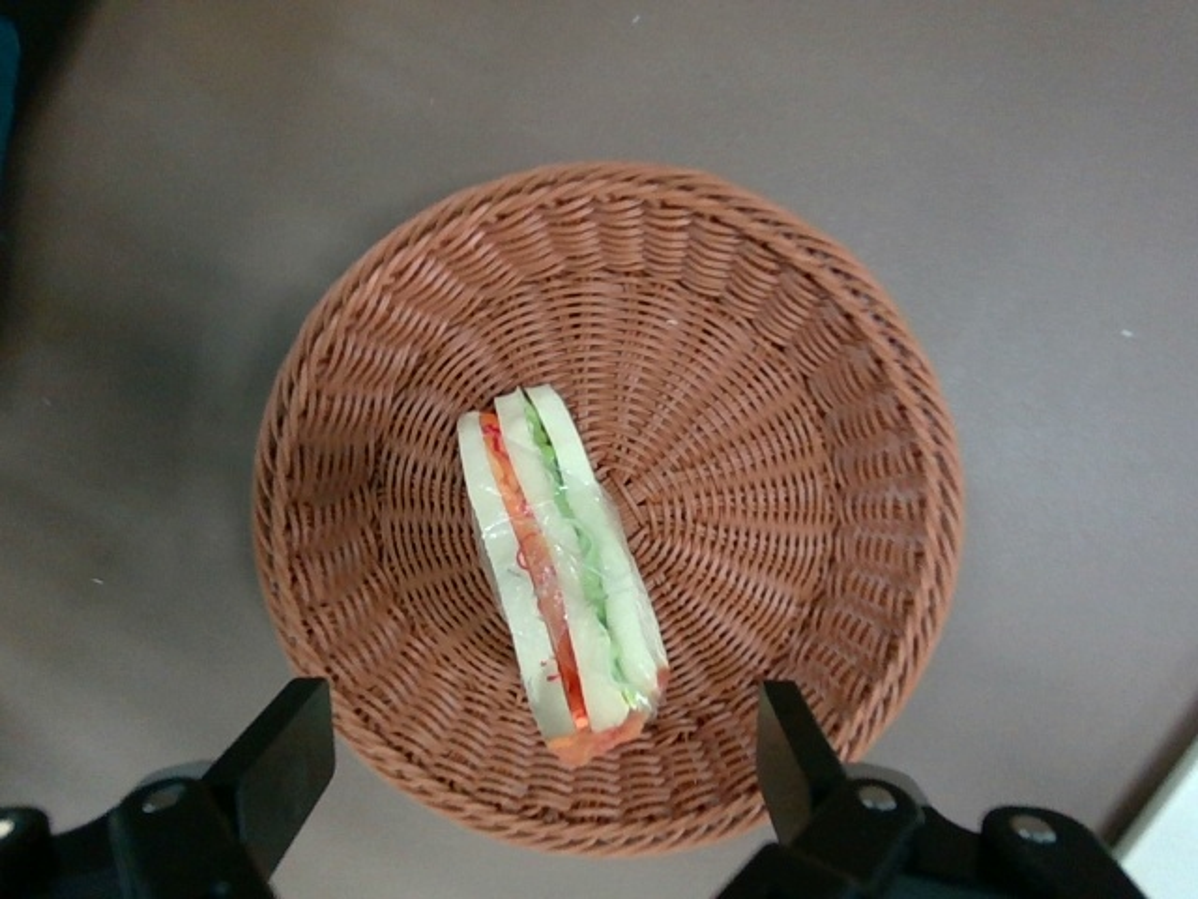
Q1. Which is nearer to the camera, would you say: the basket at <751, 392> or the sandwich at <568, 581>?
A1. The sandwich, by the look of it.

Q2. Let's figure out how wide the sandwich at <568, 581> is. A rough figure will do.
A2. Around 5 centimeters, I'd say.

